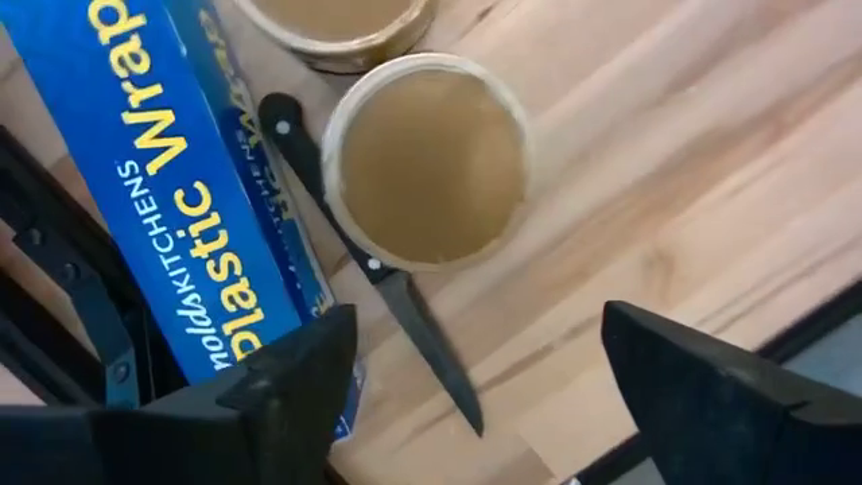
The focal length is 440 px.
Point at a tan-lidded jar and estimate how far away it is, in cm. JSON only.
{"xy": [428, 174], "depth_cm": 11.8}
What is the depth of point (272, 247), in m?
0.174
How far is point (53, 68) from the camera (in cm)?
15.5
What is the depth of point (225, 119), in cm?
17.2
